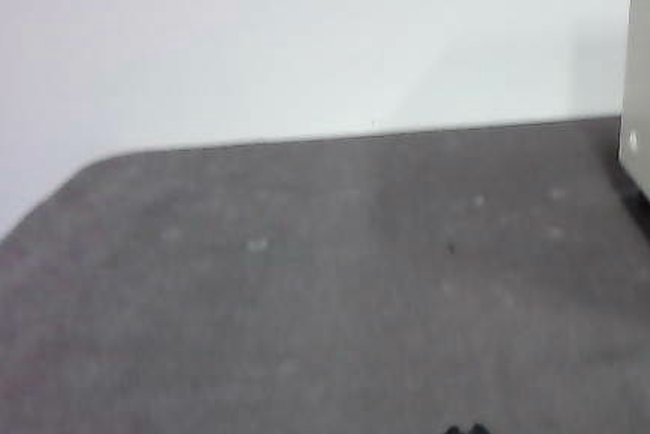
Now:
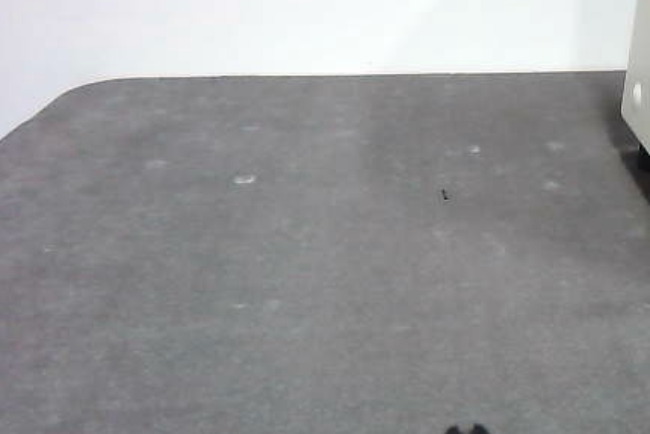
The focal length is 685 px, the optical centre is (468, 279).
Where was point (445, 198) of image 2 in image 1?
[452, 252]
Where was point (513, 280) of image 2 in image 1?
[521, 331]
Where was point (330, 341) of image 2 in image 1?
[345, 401]
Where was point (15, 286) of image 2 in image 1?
[40, 362]
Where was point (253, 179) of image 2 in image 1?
[265, 243]
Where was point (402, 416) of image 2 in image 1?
out of view
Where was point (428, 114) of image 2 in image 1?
[432, 169]
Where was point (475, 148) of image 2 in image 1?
[479, 201]
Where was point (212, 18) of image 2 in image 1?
[221, 90]
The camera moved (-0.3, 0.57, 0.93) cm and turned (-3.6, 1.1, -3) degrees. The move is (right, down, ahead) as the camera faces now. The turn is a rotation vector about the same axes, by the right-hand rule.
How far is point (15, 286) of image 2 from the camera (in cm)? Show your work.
In image 1: (40, 362)
Lens distortion: small
With the camera's turn undone = (40, 362) rotated by (3.6, -1.1, 3) degrees = (21, 296)
Parallax in y = 296 - 286 = 10 px
Pixels from centre = 296 - 279 = 17 px
Depth = (focal length × move down - pixels from centre × move ahead) / parallax = (685 × 0.57 - 17 × 0.93) / 10 = (390.45 - 15.81) / 10 = 374.64 / 10 = 37.5 cm
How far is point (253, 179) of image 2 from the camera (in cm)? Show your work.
In image 1: (265, 243)
Lens distortion: small
With the camera's turn undone = (265, 243) rotated by (3.6, -1.1, 3) degrees = (253, 188)
Parallax in y = 188 - 179 = 9 px, too small to triangulate
Depth ≈ 50.1 cm
